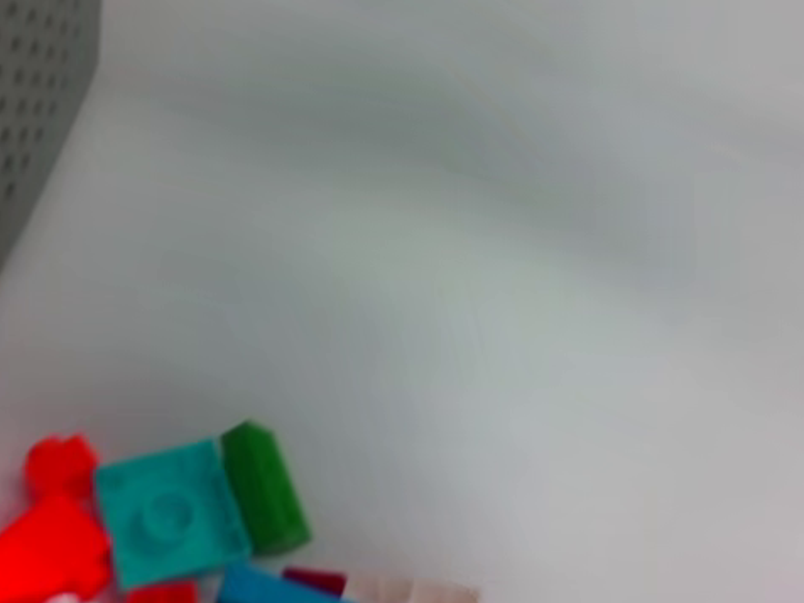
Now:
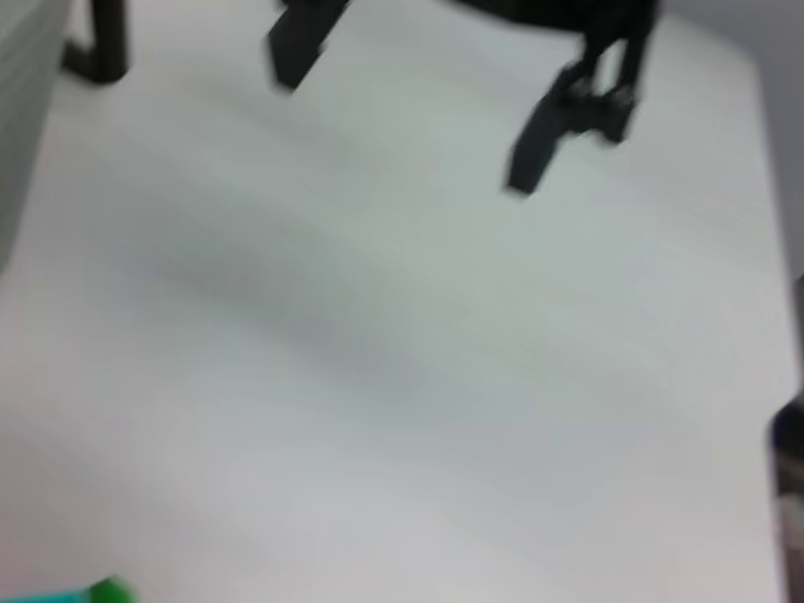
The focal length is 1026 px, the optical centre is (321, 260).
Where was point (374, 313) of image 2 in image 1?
[518, 94]
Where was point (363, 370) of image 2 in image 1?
[513, 162]
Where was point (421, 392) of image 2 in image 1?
[583, 182]
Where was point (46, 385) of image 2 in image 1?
[154, 211]
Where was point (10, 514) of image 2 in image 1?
[132, 357]
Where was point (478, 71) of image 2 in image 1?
out of view
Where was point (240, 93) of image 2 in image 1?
out of view
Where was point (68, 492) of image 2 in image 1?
[193, 328]
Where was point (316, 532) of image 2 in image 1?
[477, 352]
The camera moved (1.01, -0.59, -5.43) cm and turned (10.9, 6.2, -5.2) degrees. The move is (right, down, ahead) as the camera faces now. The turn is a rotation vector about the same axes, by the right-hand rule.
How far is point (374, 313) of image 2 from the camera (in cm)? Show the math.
Match in image 1: (518, 94)
Lens distortion: small
Corrected for the turn = (518, 94) rotated by (-10.9, -6.2, 5.2) degrees = (408, 305)
Shift in x = 408 - 374 = 34 px
Pixels from centre = 408 - 321 = 87 px
Depth = (focal length * move right - pixels from centre * move ahead) / shift = (1026 * 1.01 - 87 * (-5.43)) / 34 = (1036.26 - (-472.41)) / 34 = 1508.67 / 34 = 44.4 cm
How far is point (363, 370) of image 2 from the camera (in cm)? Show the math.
Match in image 1: (513, 162)
Lens distortion: small
Corrected for the turn = (513, 162) rotated by (-10.9, -6.2, 5.2) degrees = (399, 370)
Shift in x = 399 - 363 = 36 px
Pixels from centre = 399 - 321 = 78 px
Depth = (focal length * move right - pixels from centre * move ahead) / shift = (1026 * 1.01 - 78 * (-5.43)) / 36 = (1036.26 - (-423.54)) / 36 = 1459.8 / 36 = 40.5 cm
